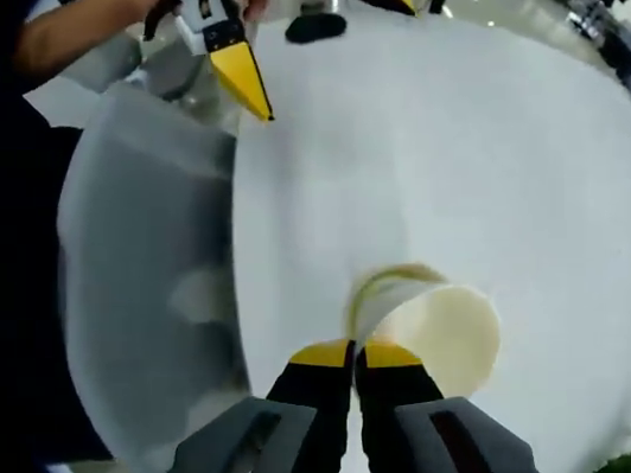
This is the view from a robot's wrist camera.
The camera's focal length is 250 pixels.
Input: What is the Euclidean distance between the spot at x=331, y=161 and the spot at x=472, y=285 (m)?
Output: ~0.206 meters
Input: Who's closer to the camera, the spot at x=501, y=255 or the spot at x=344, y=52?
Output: The spot at x=501, y=255
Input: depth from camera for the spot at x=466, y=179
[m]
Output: ~0.245 meters
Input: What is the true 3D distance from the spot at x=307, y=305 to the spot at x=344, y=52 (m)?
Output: ~0.348 meters
